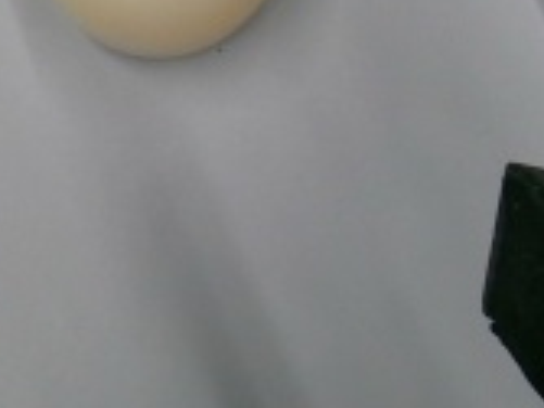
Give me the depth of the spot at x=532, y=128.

8 inches

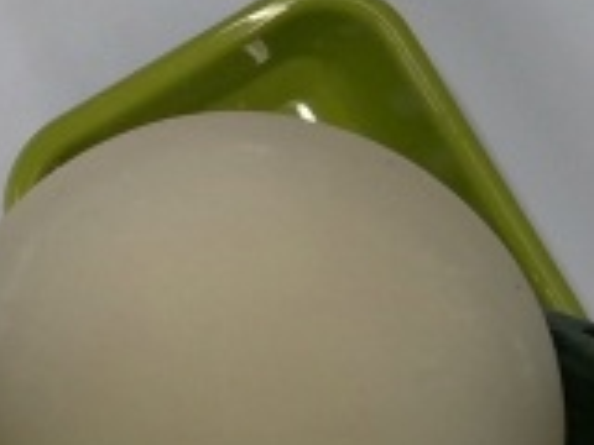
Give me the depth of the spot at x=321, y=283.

3 inches

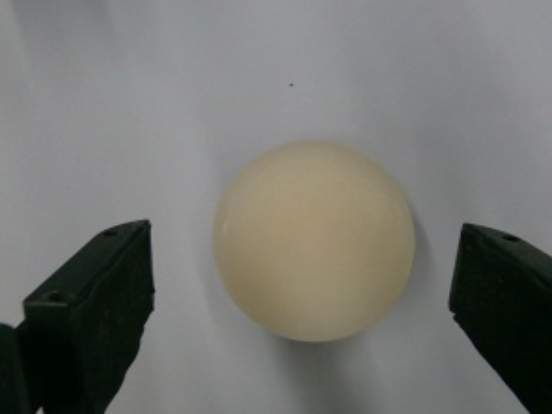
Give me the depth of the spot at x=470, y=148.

7 inches

